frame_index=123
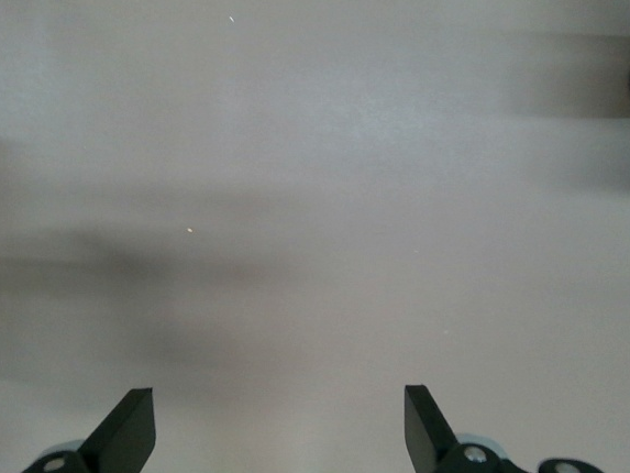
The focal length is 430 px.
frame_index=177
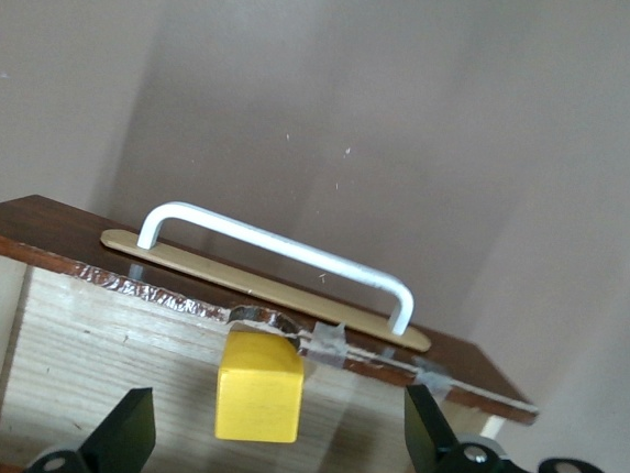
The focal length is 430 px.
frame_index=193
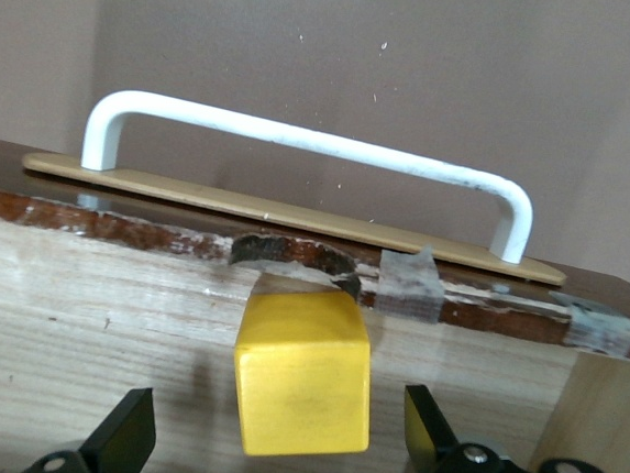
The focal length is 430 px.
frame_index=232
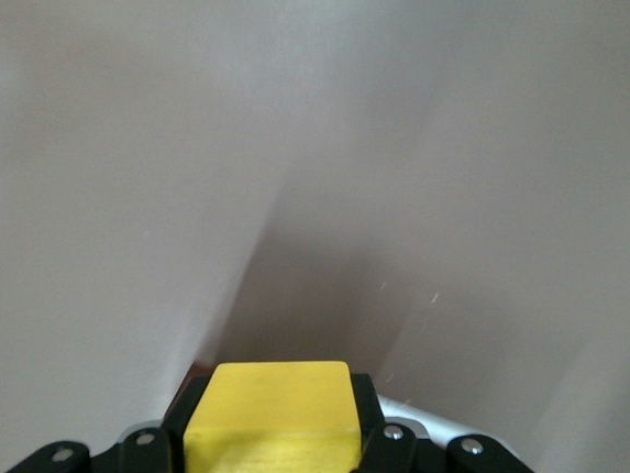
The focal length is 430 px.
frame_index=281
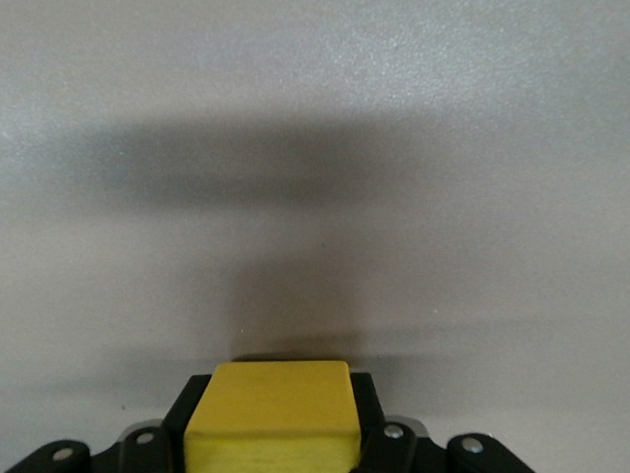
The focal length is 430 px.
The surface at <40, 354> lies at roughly 17.1 centimeters from the camera.
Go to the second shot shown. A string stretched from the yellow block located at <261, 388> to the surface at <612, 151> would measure 38.5 centimeters.
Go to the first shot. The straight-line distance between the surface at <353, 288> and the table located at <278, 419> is 23.7 centimeters.
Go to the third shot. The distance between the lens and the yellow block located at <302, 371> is 14.5 centimeters.
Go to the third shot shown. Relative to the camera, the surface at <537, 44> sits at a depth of 28.4 centimeters.
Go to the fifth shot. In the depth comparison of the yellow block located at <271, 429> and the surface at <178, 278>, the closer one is the yellow block located at <271, 429>.
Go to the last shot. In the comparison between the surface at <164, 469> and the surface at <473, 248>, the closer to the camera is the surface at <164, 469>.
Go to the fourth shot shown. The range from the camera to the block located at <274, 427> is 10.9 centimeters.
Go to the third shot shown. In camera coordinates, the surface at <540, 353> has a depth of 20.2 centimeters.
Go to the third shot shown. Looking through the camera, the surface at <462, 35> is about 28.1 centimeters away.
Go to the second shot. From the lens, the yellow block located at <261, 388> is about 23.8 centimeters away.
